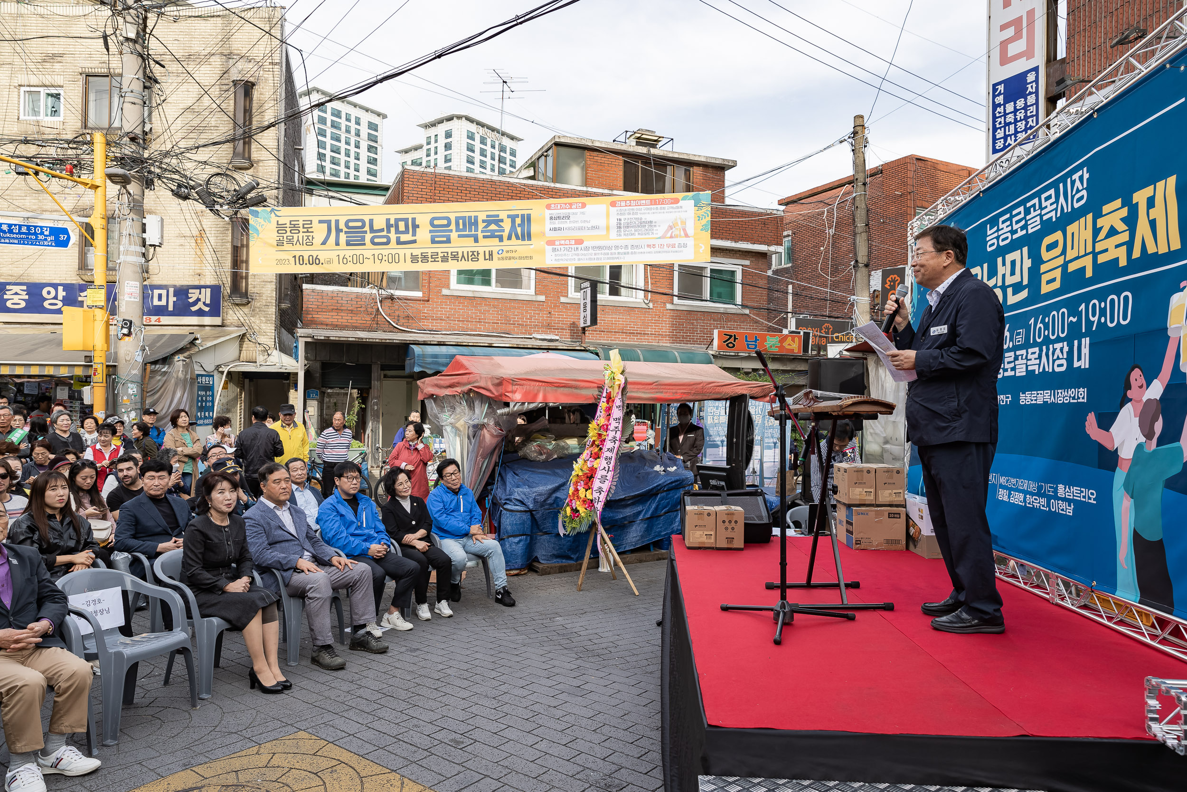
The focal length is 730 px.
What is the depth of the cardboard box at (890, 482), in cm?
508.6
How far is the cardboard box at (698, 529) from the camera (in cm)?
524.6
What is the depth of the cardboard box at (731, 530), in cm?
525.4
